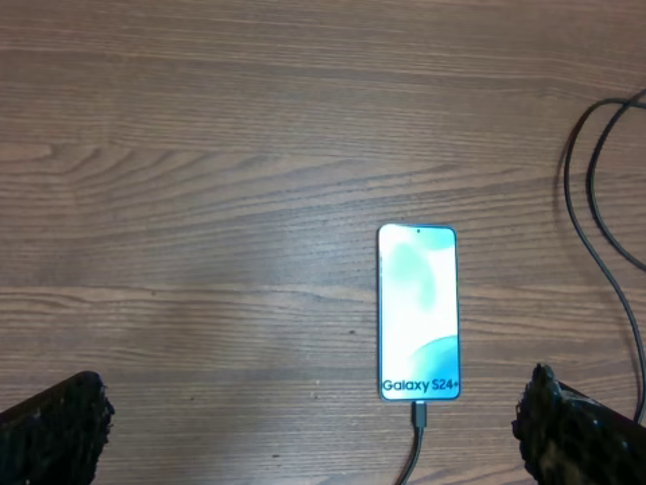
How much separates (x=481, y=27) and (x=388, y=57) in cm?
11.3

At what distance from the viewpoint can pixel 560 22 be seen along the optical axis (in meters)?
0.482

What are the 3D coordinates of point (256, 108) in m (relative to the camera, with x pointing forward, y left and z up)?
(0.415, 0.063, 0.127)

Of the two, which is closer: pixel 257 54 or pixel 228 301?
pixel 228 301

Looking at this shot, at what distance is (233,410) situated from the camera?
0.373 m

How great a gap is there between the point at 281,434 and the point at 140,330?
0.150m

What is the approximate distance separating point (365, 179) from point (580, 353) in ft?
0.896

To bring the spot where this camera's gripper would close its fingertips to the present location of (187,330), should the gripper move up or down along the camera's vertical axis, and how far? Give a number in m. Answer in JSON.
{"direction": "down", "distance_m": 0.042}

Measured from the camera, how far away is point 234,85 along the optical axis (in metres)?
0.415

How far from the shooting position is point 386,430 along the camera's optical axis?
1.279 ft

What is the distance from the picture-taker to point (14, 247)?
0.365 meters

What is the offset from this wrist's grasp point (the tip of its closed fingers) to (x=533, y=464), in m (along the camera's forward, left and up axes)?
(-0.002, -0.046, -0.014)

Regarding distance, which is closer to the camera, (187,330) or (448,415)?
(187,330)

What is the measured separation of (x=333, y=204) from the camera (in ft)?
1.353

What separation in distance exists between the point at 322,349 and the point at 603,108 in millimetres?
399

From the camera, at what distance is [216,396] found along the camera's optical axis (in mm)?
372

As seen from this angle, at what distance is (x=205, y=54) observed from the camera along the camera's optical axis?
41.5cm

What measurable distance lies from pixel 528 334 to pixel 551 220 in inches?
4.68

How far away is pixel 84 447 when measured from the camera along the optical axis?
0.087 m

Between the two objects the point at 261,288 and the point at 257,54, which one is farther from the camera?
the point at 257,54

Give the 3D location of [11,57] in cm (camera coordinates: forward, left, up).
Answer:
(38.7, 28.0, 16.6)

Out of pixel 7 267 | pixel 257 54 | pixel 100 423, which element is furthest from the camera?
pixel 257 54

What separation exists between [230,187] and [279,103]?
96 millimetres

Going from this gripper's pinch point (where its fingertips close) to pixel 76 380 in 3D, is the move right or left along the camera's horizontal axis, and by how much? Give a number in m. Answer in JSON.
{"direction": "left", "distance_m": 0.048}

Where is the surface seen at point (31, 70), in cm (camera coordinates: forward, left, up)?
(38.8, 26.2, 15.4)

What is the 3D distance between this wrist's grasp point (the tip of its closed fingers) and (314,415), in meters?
0.310

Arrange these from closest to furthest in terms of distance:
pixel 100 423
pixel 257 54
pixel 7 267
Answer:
pixel 100 423
pixel 7 267
pixel 257 54
